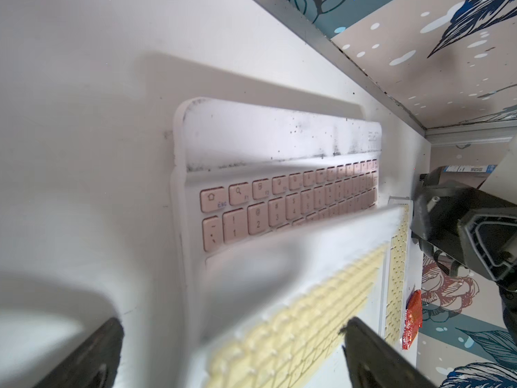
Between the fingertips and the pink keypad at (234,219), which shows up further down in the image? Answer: The fingertips.
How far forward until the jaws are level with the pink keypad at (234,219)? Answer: 1.4 inches.
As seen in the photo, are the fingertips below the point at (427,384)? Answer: No.
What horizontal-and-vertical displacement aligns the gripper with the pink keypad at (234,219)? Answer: 0.0 inches right, then 1.1 inches up.
